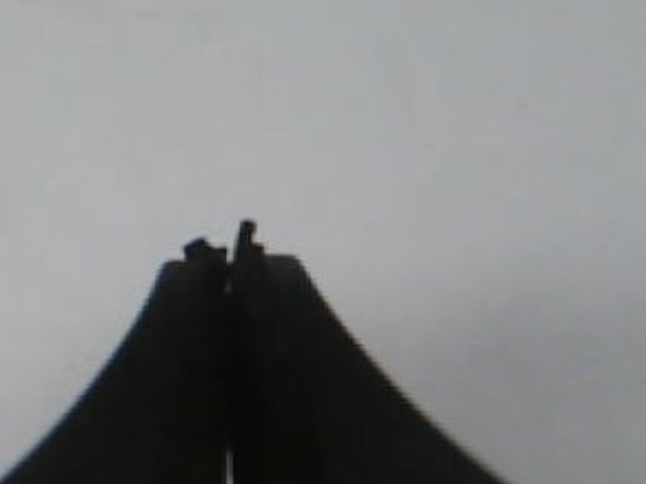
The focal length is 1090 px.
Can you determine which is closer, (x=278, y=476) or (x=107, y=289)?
(x=278, y=476)

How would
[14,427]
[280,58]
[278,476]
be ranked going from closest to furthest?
[278,476] → [14,427] → [280,58]

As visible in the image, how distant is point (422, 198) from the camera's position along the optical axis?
12.95 inches

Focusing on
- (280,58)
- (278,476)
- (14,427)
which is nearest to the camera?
(278,476)

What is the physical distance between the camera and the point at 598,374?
0.326m

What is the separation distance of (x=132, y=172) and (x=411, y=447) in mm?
249

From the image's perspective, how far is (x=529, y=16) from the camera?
1.114 feet

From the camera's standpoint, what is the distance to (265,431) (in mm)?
94

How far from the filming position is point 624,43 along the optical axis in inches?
13.42

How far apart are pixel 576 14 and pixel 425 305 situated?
4.04 inches

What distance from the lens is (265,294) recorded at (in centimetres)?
11.4

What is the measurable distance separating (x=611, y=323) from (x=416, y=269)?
57mm

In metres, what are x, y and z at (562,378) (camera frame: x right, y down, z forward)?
(0.067, 0.037, 0.325)

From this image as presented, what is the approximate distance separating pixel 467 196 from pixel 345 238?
39mm

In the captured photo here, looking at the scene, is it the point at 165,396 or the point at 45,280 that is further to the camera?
the point at 45,280

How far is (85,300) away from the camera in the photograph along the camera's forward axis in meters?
0.316

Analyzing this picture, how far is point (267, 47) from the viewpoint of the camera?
13.04 inches

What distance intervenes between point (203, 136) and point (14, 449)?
0.339ft

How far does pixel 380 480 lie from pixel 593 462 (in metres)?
0.256

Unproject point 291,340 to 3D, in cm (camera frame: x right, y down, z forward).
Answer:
(-0.3, 0.9, 10.3)

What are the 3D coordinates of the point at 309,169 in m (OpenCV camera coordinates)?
(-0.004, -0.021, 0.327)

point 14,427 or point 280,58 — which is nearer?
point 14,427

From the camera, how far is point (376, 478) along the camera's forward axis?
0.080 meters
